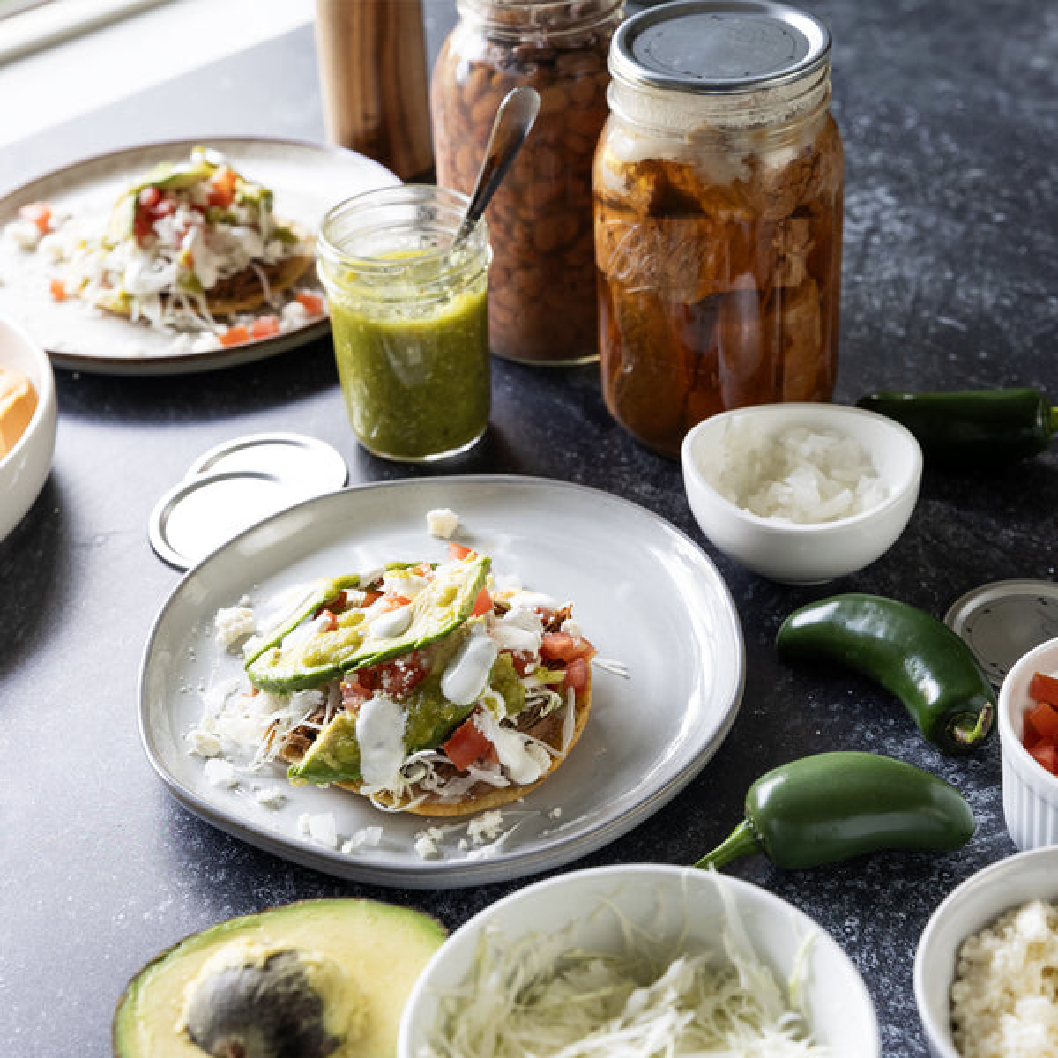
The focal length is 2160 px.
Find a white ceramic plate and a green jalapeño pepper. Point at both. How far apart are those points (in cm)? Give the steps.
White ceramic plate: at (547, 556), depth ≈ 78.9 cm
Green jalapeño pepper: at (847, 812), depth ≈ 65.6 cm
Gap in the image plane ≈ 11.8 cm
Depth gap = 78.9 − 65.6 = 13.3 cm
Total distance = √(gap in the image plane² + depth gap²) = √(11.8² + 13.3²) = 17.8 cm
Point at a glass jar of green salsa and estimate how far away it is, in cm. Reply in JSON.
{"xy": [409, 321], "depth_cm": 81.4}
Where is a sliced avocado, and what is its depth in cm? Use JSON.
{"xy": [360, 637], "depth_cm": 69.5}
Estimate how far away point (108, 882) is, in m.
0.685
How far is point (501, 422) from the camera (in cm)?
88.4
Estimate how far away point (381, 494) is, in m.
0.806
